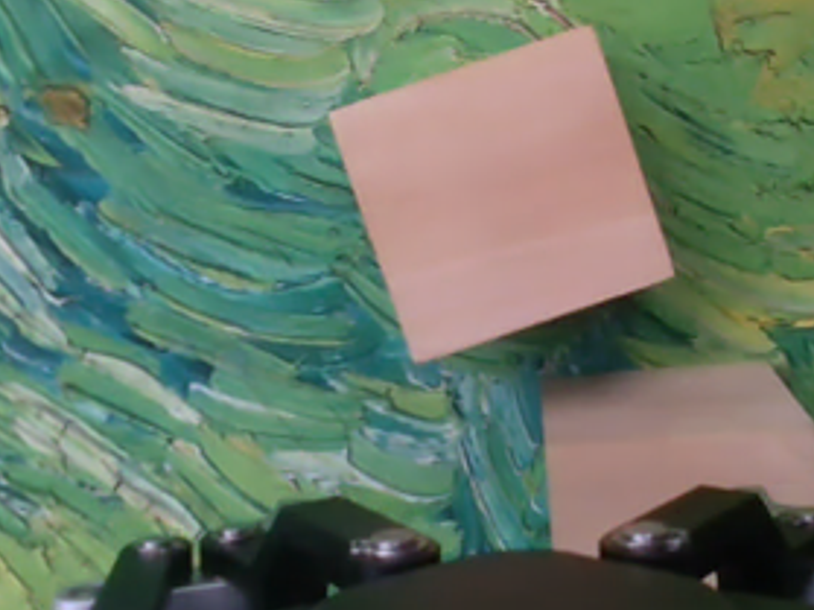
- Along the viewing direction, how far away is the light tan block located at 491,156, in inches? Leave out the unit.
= 11.1
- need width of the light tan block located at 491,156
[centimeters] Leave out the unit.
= 5.9
